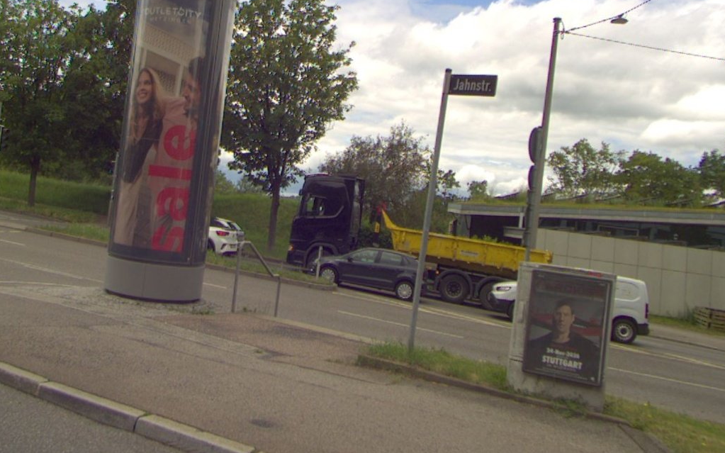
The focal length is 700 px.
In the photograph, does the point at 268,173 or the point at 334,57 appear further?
the point at 268,173

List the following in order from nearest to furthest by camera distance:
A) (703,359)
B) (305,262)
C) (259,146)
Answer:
(703,359), (305,262), (259,146)

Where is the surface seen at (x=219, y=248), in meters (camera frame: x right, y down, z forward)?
(-4.94, 0.72, 23.67)

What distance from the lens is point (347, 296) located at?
804 inches

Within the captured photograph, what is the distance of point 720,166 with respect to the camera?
6234 centimetres

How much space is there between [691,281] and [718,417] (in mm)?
21774

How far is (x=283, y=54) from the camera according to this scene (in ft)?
97.3

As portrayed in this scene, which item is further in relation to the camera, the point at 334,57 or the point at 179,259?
the point at 334,57

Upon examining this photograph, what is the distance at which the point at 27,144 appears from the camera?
104 ft

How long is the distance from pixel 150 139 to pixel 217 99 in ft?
3.61

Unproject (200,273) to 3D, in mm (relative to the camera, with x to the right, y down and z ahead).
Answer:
(-2329, 649, 9821)

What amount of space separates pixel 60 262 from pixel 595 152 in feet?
200

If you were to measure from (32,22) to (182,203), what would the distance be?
25340 millimetres

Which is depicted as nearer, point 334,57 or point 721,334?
point 334,57

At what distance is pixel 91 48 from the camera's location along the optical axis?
3535cm

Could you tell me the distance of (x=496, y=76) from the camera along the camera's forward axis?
6936 millimetres

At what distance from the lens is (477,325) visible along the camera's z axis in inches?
777

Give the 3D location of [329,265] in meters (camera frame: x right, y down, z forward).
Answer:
(-1.12, 1.23, 23.13)

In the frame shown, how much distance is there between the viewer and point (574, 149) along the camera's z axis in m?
70.9

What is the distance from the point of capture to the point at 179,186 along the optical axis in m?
9.44

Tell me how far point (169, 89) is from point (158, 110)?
326mm

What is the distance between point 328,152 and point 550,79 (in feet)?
41.6

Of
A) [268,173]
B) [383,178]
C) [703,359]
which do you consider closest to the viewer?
[703,359]
